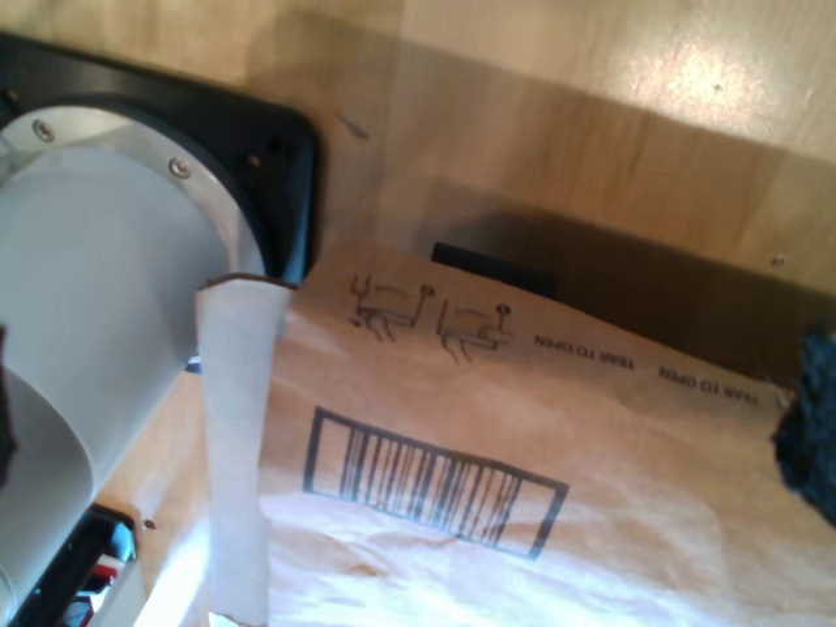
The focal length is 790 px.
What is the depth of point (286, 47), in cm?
27.3
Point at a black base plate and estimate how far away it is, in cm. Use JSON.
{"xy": [259, 146], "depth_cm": 29.2}
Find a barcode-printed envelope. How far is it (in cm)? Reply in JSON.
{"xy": [486, 456], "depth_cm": 22.3}
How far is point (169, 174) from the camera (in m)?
0.296
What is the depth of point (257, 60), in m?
0.278
